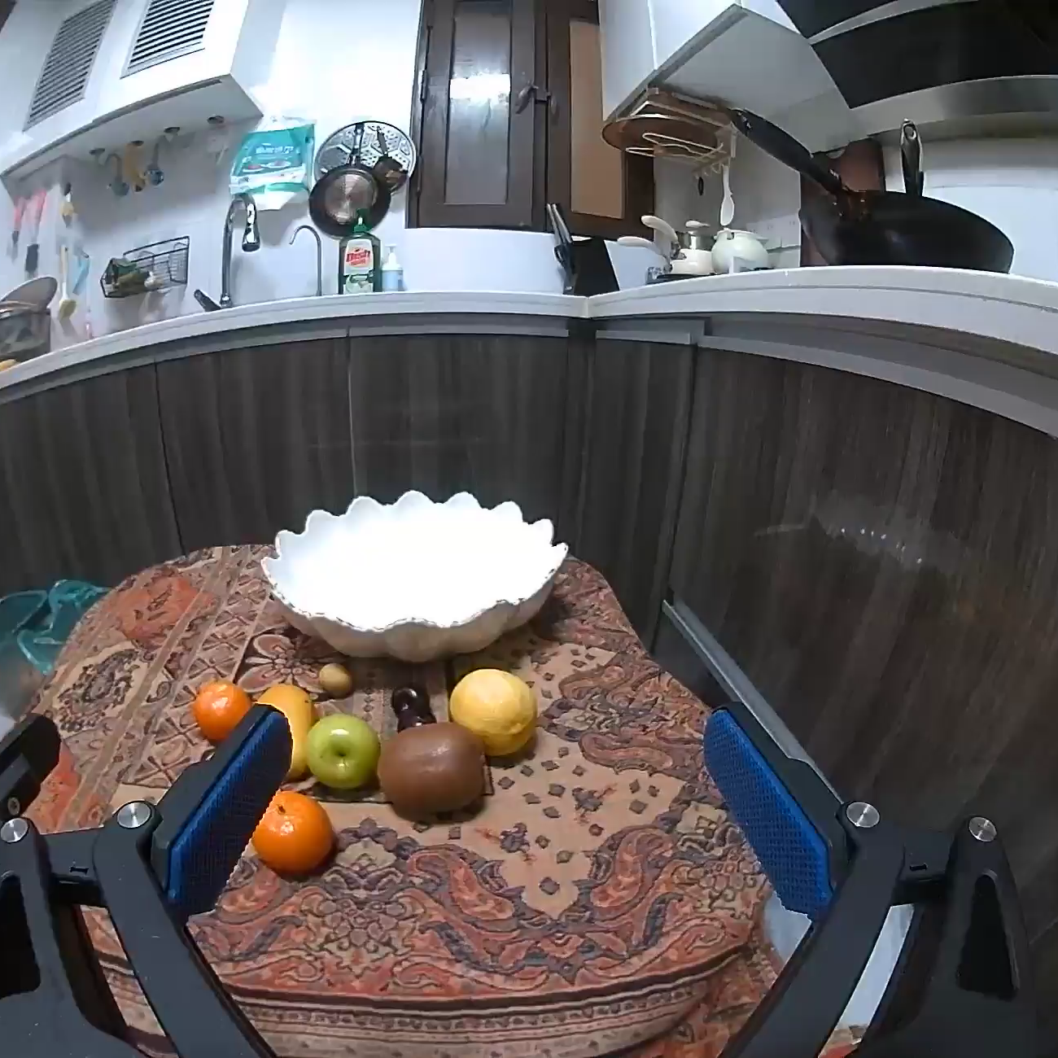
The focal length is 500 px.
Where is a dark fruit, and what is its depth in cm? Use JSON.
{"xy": [413, 706], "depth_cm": 33.2}
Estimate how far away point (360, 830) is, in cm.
25.6
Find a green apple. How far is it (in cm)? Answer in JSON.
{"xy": [343, 751], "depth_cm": 27.3}
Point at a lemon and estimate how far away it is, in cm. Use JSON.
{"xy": [494, 710], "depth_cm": 29.6}
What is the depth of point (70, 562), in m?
0.881
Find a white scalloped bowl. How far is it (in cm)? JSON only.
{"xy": [413, 570], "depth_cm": 54.6}
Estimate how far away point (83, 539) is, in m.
0.866
